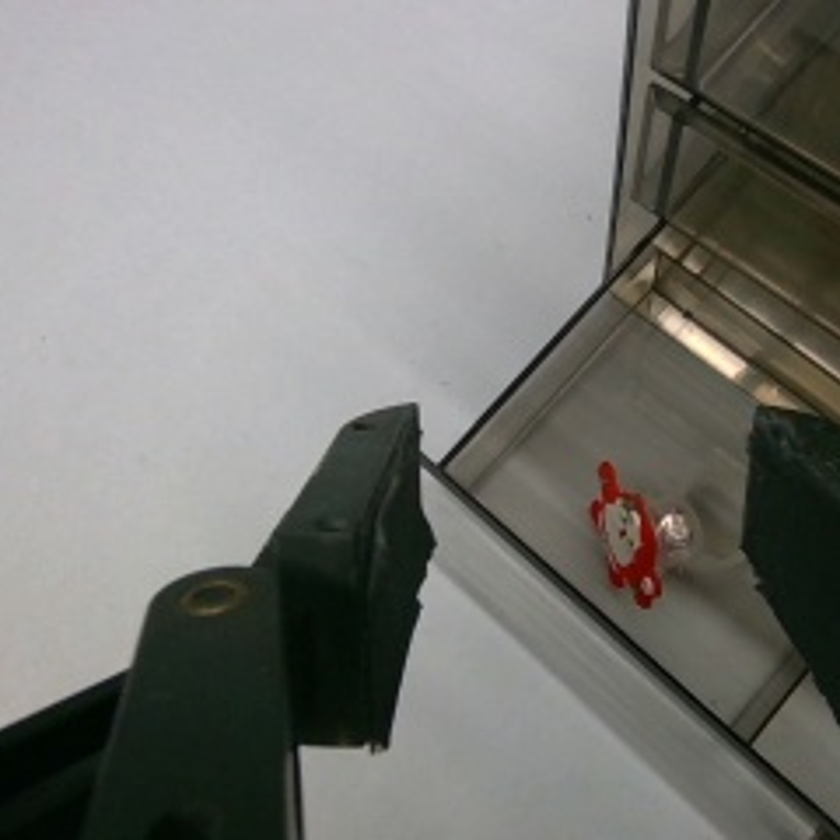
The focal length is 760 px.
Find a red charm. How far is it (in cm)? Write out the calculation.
Pixel: (621, 516)
Opposite edges: (605, 463), (648, 607)
Apparent size = sqrt((648 - 605)^2 + (607 - 463)^2) = 150 px
Real size ≈ 2.9 cm
Depth = focal length * real size / apparent size = 760 * 2.9 / 150 = 14.7 cm
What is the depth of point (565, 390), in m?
0.171
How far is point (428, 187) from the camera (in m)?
0.192
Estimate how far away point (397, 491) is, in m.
0.083
